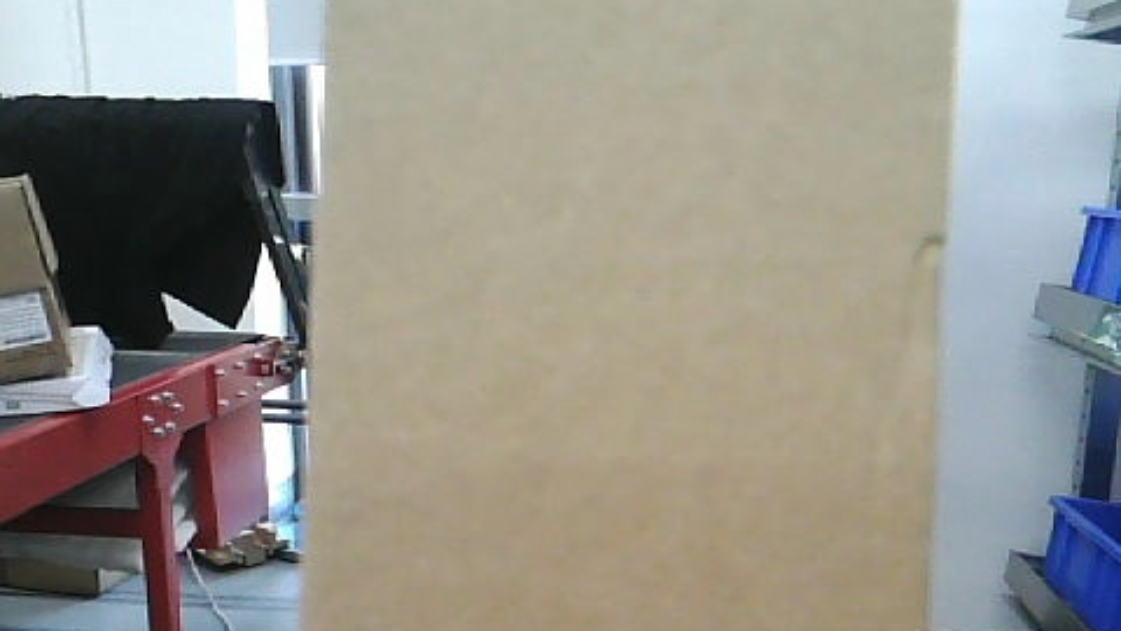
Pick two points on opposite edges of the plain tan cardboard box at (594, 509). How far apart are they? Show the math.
Actual size ≈ 4.3 cm
Edges: (309, 496), (929, 526)
Size in pixels = √((929 − 309)² + (526 − 496)²) = 621 px
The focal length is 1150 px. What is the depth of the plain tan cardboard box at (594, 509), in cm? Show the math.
Depth = focal length × actual size / size in pixels = 1150 × 4.3 / 621 = 8.0 cm
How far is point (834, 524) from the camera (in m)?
0.08
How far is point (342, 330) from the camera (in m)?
0.08
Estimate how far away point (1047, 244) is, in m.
2.20
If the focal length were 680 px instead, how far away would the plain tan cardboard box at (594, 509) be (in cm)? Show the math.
Depth = focal length × actual size / size in pixels = 680 × 4.3 / 621 = 4.7 cm
